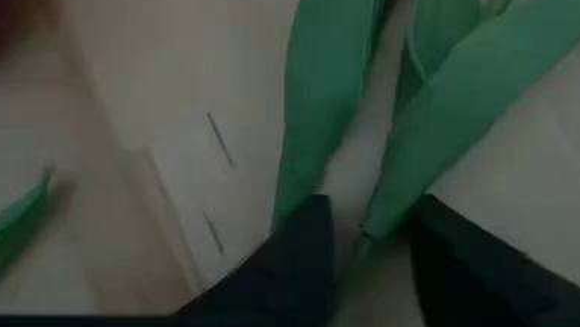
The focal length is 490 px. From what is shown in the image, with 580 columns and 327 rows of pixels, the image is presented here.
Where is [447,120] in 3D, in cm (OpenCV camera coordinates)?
(3.3, -0.9, 10.0)

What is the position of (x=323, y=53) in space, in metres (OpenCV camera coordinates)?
(0.007, -0.024, 0.107)

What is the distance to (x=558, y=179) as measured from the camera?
102 mm

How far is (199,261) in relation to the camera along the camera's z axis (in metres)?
0.11

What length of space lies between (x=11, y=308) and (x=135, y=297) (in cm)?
2.6

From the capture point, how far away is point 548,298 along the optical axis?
0.06m

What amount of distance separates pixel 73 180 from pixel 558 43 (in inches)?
4.32

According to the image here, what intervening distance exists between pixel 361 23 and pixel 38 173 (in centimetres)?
7.9

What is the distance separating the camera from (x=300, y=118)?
0.10 m

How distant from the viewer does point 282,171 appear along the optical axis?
104mm

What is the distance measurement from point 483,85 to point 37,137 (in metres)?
0.10

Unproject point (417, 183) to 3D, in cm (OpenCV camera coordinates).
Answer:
(2.6, 0.4, 10.0)

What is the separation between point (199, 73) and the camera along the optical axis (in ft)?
0.38

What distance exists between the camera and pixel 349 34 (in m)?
0.11

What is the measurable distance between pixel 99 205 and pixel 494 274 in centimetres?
8.2

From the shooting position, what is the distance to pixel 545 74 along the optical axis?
0.10 m

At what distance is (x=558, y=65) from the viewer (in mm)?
105

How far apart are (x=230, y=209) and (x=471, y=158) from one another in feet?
0.17
